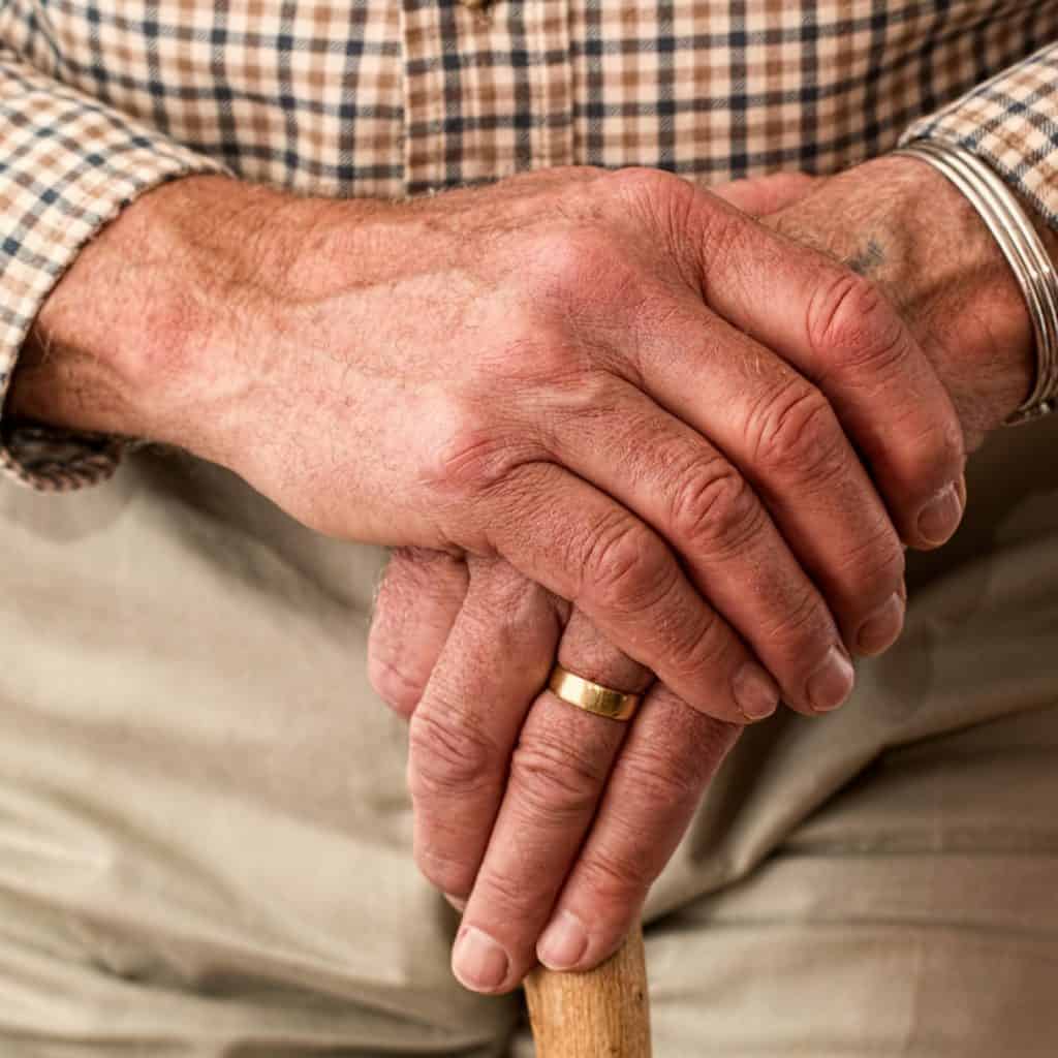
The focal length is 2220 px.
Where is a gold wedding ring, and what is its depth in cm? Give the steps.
Location: (591, 695)
Edge pixels: (549, 679), (633, 711)
Size in the image = sqrt((633 - 549)^2 + (711 - 679)^2) = 90 px
Real size: about 2.1 cm
Distance from the camera = focal length * real size / size in the image = 2220 * 2.1 / 90 = 51.8 cm
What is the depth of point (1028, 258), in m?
0.537
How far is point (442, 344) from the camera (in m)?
0.509
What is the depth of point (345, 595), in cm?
62.4
